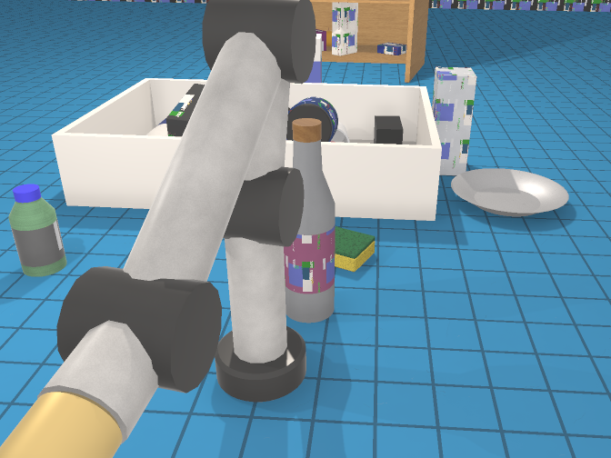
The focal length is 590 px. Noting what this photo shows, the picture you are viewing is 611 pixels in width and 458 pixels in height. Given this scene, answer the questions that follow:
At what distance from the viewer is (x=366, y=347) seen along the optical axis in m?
0.643

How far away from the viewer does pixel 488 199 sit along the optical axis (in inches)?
38.71

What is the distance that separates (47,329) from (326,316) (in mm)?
317

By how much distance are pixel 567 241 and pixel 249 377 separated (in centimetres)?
54.7

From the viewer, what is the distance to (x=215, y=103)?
0.435 meters

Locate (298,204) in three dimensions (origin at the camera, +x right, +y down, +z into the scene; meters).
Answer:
(-0.006, -0.022, 0.530)

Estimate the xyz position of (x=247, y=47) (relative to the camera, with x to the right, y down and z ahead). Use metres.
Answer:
(-0.044, -0.140, 0.459)

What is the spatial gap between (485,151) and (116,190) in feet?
2.397

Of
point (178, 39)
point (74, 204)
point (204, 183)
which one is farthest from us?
point (178, 39)

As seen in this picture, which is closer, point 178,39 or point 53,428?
point 53,428

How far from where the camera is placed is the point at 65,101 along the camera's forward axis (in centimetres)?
158.6

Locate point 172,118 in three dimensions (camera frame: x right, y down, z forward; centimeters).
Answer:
(-23.3, -19.4, 105.3)

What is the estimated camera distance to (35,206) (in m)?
0.761

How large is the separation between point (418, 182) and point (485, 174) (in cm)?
21.6

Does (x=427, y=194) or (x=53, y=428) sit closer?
(x=53, y=428)

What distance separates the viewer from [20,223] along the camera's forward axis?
2.479 feet

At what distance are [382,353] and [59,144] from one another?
2.033 ft

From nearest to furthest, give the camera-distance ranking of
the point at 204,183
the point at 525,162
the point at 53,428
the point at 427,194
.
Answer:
the point at 53,428 → the point at 204,183 → the point at 427,194 → the point at 525,162

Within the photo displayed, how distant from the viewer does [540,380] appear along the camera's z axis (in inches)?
23.17

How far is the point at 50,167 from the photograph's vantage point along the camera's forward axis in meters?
1.149

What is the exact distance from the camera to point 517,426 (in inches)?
21.02

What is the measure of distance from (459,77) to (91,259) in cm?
66.4
